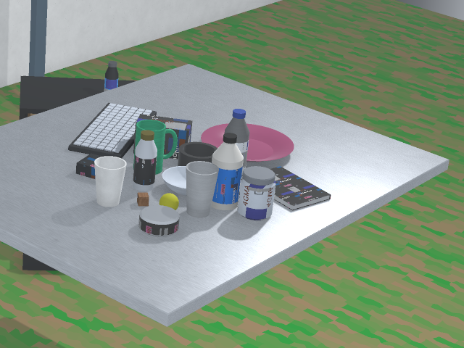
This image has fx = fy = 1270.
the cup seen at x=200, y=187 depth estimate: 8.9 ft.
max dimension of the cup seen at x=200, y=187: 0.4 ft.
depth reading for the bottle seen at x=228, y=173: 9.1 ft.
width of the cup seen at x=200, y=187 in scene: 0.2 ft.
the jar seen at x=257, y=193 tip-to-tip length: 0.4 ft.
